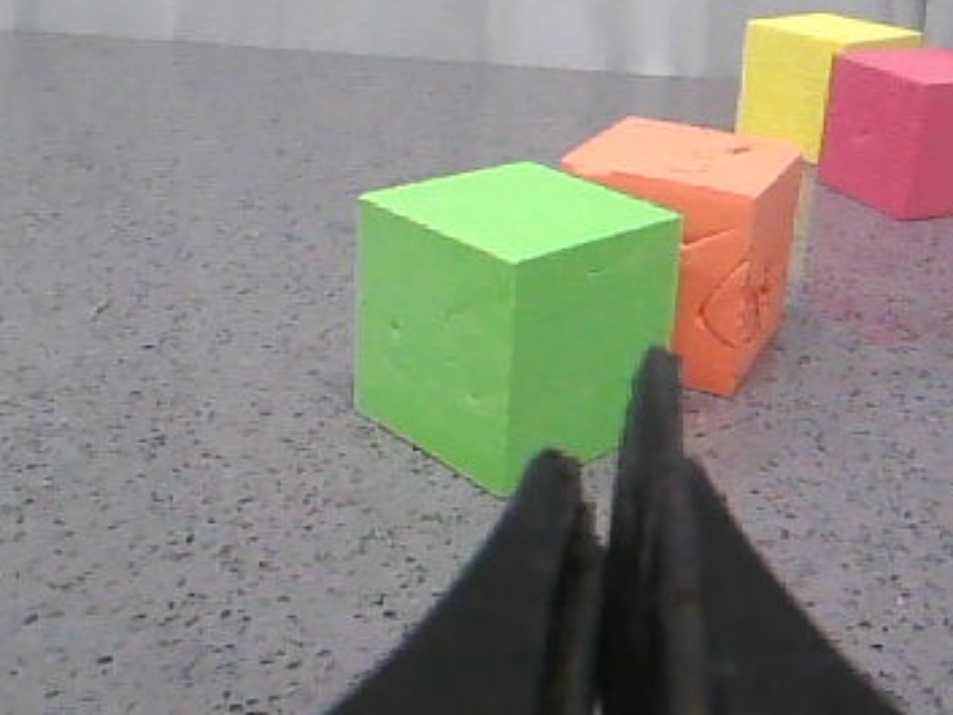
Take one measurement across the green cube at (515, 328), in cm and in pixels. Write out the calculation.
Physical size: about 8.1 cm
Opposite edges: (358, 323), (668, 334)
Size in pixels = sqrt((668 - 358)^2 + (334 - 323)^2) = 310 px
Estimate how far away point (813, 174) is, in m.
0.614
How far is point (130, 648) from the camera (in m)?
0.259
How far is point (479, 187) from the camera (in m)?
0.351
